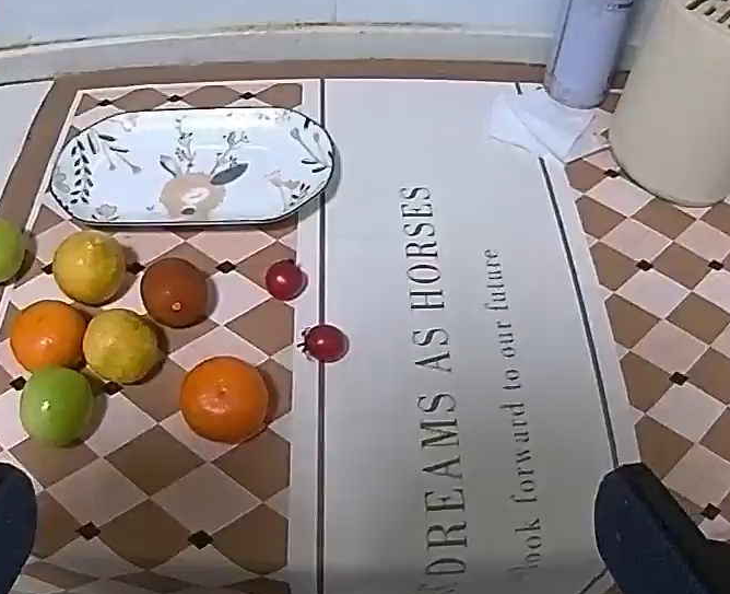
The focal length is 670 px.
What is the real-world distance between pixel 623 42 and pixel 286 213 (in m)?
0.41

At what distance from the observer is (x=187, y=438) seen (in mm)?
486

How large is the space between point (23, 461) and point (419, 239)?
0.39 m

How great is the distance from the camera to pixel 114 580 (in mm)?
456

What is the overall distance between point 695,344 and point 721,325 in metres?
0.04

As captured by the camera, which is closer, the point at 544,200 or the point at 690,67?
the point at 690,67

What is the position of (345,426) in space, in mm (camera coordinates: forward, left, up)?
(499, 14, -96)

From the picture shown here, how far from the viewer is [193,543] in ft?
1.44

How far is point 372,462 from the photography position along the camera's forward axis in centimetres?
48.4

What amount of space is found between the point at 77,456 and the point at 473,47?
611 millimetres

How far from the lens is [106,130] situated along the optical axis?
65.1 cm

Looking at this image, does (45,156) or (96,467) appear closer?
(96,467)

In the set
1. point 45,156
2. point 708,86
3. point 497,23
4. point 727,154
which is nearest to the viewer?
point 708,86

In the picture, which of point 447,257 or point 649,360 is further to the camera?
point 447,257

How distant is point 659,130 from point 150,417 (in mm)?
530

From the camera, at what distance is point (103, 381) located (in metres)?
0.51

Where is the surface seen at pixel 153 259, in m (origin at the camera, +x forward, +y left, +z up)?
(0.583, 0.189, 0.033)

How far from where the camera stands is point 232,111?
665 millimetres

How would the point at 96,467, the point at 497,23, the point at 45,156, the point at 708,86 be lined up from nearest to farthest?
the point at 96,467
the point at 708,86
the point at 45,156
the point at 497,23

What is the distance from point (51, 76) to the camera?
28.96 inches

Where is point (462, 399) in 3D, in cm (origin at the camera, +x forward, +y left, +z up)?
(51.5, -7.6, -7.9)

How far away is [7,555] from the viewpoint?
0.09 m

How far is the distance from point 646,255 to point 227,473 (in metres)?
0.42
